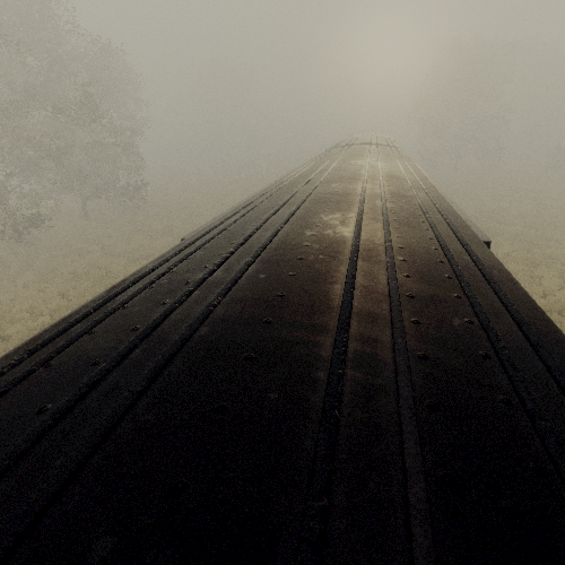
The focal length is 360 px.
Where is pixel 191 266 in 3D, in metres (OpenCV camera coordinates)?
(-0.81, -0.16, 3.31)

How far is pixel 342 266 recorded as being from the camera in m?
2.80

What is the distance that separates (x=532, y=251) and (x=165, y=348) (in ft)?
62.7

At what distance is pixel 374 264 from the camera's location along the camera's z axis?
9.33 feet

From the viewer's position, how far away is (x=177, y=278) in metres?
3.06

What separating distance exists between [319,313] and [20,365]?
5.80 feet

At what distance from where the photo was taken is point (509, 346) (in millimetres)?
1960

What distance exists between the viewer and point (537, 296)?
12197 mm

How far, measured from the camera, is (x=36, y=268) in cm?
1940

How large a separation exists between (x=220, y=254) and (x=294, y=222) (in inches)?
41.8

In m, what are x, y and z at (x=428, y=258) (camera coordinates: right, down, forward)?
(1.28, -0.21, 3.07)

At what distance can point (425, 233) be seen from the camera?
3.75m

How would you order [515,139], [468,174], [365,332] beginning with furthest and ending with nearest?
[515,139] > [468,174] > [365,332]

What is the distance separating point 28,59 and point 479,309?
22836mm

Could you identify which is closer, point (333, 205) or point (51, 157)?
point (333, 205)

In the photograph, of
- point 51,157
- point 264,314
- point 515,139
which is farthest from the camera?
point 515,139

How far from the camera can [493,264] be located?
10.2ft

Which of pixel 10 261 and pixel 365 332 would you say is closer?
pixel 365 332

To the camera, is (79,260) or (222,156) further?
(222,156)

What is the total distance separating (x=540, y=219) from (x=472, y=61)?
20997mm

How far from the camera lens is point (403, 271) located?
276cm
